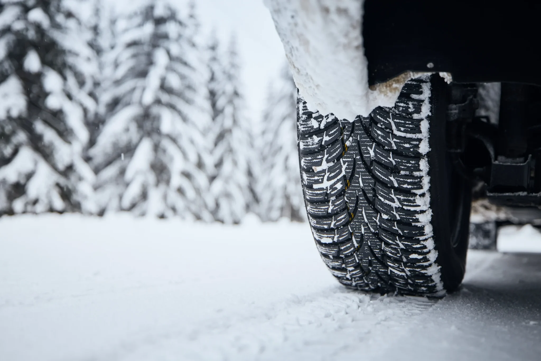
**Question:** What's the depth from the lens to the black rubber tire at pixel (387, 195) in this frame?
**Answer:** From where the picture was taken, the black rubber tire at pixel (387, 195) is about 78.0 cm away.

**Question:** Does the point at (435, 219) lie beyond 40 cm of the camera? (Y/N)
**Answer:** Y

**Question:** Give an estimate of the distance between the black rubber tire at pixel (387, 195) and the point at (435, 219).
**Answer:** The vector from the black rubber tire at pixel (387, 195) to the point at (435, 219) has a length of 9.4 cm.

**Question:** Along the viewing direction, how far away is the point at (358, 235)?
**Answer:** The photo places the point at (358, 235) at a depth of 83.0 cm.

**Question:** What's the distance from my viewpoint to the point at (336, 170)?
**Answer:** The depth of the point at (336, 170) is 80.5 cm.

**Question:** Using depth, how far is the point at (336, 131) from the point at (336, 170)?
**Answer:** The distance separating the point at (336, 131) and the point at (336, 170) is roughly 6.8 cm.

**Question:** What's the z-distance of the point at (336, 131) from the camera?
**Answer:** The estimated depth of the point at (336, 131) from the camera is 79.3 cm.

